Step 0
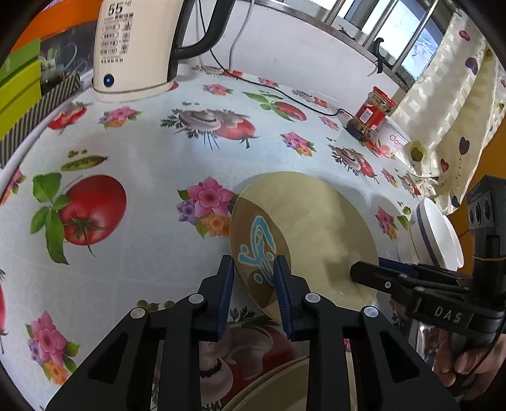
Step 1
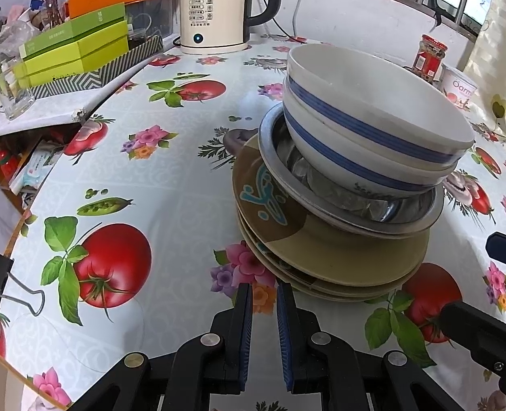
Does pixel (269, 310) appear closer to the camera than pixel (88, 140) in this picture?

yes

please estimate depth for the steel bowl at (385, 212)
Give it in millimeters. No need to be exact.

about 121mm

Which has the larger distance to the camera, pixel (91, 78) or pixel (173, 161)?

pixel (91, 78)

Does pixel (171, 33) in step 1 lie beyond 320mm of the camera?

yes

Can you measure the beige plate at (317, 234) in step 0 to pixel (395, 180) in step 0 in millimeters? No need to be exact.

about 341mm

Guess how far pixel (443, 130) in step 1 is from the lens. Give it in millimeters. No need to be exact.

about 115mm

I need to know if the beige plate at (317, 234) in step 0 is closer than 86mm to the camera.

no

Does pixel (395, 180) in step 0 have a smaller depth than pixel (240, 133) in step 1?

no

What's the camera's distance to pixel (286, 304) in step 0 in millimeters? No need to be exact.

about 77mm

